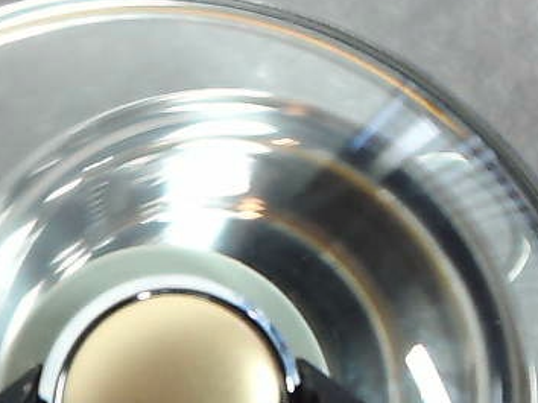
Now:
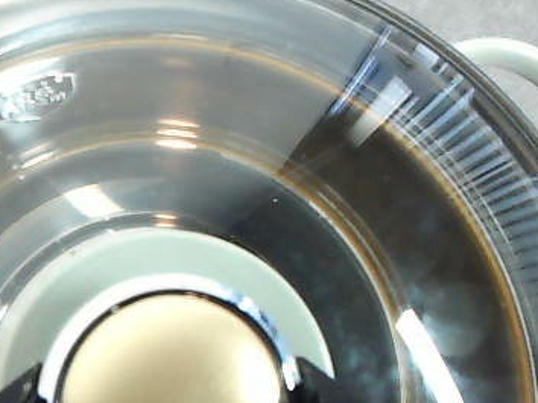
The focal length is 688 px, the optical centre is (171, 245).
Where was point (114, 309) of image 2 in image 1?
moved
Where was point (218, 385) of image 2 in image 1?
moved
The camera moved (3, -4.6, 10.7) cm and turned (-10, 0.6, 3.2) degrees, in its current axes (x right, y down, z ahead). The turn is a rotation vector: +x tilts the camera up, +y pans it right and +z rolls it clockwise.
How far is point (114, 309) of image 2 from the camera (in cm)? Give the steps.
Match in image 1: it moved, so can't triangulate
Depth ≈ 11.4 cm
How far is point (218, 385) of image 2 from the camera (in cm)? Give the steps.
Match in image 1: it moved, so can't triangulate
Depth ≈ 11.0 cm
